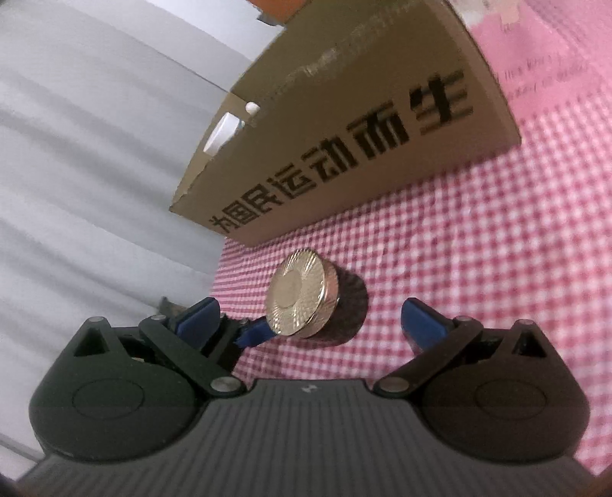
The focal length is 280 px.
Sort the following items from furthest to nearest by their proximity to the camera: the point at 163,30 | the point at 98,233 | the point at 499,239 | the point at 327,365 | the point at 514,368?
the point at 163,30 > the point at 98,233 > the point at 327,365 > the point at 499,239 > the point at 514,368

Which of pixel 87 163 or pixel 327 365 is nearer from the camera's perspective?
pixel 327 365

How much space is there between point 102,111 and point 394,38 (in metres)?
1.490

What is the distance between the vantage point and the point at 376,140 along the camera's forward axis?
0.175 meters

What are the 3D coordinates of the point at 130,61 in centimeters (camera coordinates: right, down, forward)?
(-100.9, -98.5, 111.6)

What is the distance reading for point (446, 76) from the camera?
0.121 m

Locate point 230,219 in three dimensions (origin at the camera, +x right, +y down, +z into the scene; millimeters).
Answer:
(-88, -21, 301)

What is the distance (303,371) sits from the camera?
0.674 feet

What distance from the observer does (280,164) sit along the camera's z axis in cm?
21.5

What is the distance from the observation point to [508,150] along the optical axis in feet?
0.463

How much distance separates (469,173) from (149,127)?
1.453 meters

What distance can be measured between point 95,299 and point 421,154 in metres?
1.267

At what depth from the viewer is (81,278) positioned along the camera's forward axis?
2.889 feet

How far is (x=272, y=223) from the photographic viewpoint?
0.297m

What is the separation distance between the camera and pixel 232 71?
1347 mm

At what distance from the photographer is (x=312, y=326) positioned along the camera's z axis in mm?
172

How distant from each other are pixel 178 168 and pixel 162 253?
419 millimetres

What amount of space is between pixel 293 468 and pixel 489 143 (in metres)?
0.191

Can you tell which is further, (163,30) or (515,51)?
(163,30)

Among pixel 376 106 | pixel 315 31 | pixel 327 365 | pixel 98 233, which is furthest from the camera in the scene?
pixel 98 233

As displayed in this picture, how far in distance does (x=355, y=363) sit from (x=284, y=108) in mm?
172

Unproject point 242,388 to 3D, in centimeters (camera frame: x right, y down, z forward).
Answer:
(-1.5, 3.2, 5.4)

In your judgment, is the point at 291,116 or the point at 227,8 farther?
the point at 227,8
